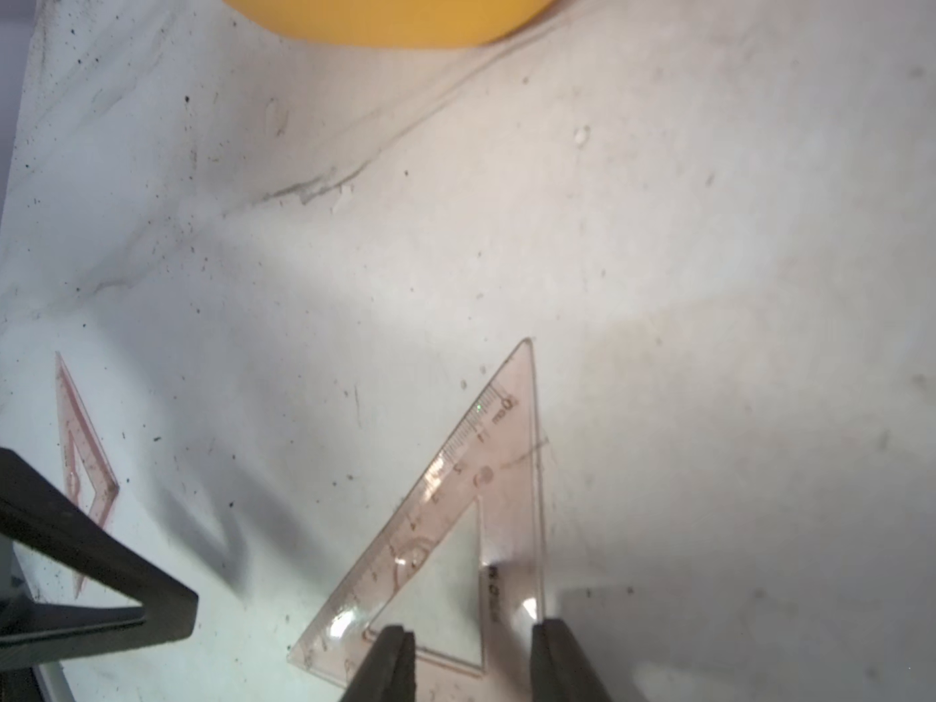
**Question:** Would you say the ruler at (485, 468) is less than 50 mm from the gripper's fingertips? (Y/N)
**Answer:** Y

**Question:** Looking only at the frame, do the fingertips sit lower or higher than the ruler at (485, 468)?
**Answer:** lower

